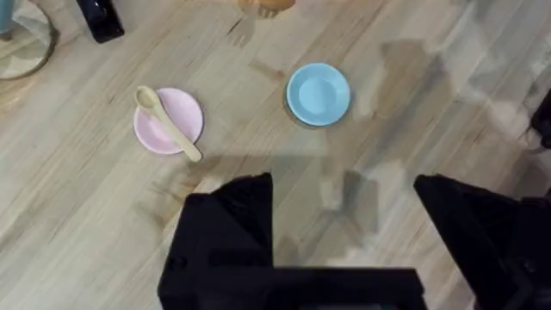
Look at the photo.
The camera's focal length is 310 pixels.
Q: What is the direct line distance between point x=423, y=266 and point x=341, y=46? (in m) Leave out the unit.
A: 0.294
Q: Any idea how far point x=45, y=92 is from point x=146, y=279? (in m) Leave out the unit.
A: 0.252
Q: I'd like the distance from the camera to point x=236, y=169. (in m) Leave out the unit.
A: 0.381
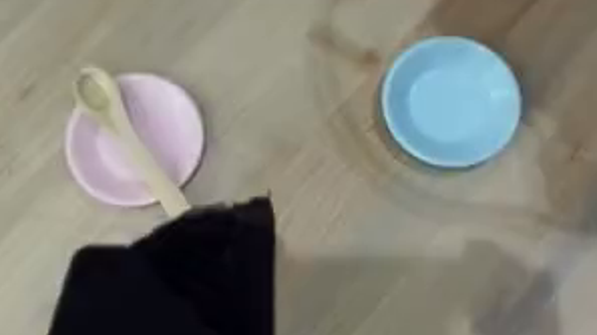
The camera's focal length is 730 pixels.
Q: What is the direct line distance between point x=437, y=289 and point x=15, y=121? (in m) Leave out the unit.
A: 0.265
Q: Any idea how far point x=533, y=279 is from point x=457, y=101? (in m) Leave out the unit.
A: 0.110
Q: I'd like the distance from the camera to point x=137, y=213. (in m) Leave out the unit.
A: 0.419
